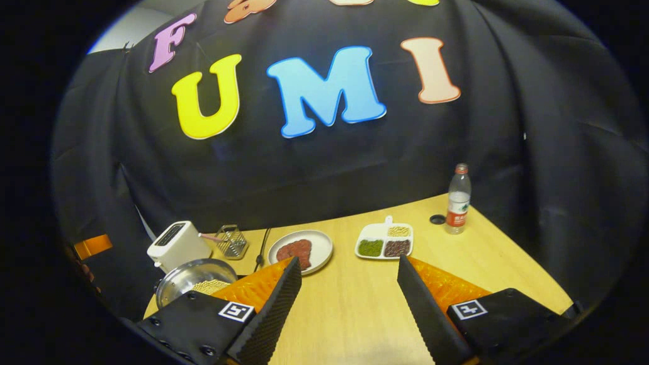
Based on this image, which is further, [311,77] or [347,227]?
[347,227]

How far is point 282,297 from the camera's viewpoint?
0.102 metres

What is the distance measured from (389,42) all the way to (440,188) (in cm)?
65.9

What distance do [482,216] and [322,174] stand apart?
573 mm

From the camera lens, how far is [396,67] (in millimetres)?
550

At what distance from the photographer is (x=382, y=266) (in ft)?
1.516

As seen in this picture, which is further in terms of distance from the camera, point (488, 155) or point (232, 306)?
point (488, 155)

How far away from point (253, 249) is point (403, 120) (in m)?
0.726

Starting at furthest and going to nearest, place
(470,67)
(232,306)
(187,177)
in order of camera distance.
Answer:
(187,177) → (470,67) → (232,306)

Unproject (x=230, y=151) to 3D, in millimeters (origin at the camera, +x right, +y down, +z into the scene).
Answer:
(-348, -124, 676)

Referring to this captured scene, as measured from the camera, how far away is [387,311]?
326 millimetres

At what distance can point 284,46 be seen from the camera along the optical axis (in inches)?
21.13

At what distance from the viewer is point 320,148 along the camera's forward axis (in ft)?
2.199

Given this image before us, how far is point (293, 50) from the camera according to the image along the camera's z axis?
0.543 meters

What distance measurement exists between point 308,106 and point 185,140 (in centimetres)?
51.5

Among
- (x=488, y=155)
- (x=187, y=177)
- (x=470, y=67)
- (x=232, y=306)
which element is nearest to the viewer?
(x=232, y=306)

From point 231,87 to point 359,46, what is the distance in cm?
46.8

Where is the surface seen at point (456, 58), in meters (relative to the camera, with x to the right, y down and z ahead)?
(0.480, -0.535, 0.499)

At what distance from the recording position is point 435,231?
520 mm

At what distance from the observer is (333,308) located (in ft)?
1.225

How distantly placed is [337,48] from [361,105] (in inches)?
9.75

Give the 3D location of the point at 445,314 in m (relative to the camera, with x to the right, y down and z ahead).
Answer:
(0.052, 0.070, 0.061)

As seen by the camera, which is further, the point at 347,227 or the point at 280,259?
the point at 347,227
